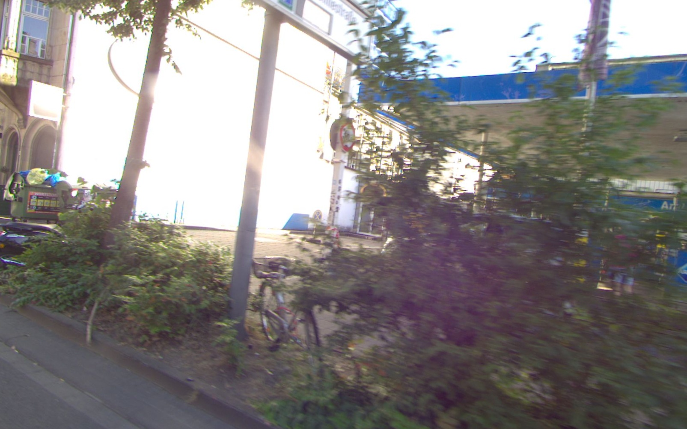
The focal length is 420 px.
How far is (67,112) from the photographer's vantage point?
1390cm

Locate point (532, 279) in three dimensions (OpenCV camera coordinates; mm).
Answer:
(1143, 381, 2504)

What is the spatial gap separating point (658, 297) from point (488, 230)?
1.42 meters

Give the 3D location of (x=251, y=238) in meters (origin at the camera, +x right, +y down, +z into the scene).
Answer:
(-0.91, 0.23, 4.24)

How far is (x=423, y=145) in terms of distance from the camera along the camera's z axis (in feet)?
9.21

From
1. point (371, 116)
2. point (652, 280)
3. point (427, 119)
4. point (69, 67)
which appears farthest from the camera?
point (69, 67)

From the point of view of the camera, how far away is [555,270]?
9.30 ft

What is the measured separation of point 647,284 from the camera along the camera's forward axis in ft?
6.55

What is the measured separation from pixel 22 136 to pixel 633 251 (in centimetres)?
1956

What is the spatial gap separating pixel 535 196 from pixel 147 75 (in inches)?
190

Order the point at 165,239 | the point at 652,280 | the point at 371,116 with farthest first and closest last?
the point at 165,239, the point at 371,116, the point at 652,280

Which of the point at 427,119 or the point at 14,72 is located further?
the point at 14,72

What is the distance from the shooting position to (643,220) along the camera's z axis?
2.30m

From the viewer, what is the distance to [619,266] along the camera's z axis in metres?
2.10

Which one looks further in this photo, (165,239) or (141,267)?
(141,267)

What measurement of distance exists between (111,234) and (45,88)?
1102 centimetres

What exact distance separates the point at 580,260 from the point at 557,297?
31cm

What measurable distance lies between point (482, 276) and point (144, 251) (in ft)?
11.5

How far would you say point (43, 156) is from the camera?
15.8m

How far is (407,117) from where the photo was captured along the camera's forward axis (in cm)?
308

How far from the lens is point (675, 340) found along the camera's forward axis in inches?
200

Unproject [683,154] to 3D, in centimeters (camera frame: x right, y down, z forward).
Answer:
(970, -165, 1171)

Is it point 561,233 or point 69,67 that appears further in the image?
point 69,67
